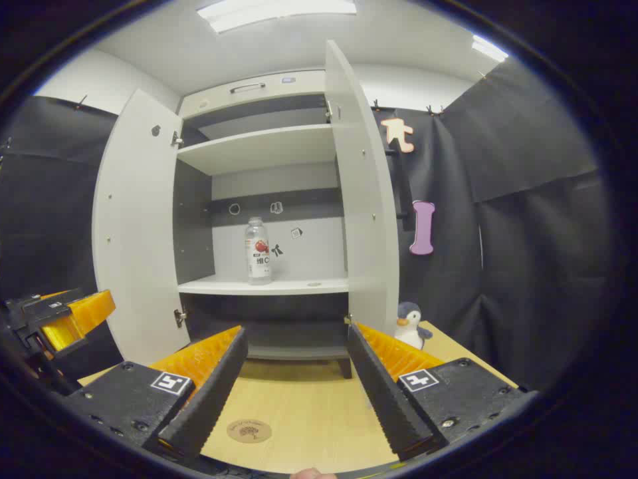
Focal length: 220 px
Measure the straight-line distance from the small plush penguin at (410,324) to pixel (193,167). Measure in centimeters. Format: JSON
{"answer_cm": 94.4}
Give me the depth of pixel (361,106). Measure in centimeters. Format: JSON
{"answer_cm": 23.9}
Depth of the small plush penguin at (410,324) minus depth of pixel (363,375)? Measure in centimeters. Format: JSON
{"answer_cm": 50.2}
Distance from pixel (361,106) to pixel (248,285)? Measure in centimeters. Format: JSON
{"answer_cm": 57.2}
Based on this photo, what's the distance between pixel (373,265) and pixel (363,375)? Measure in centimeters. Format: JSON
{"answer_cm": 21.3}
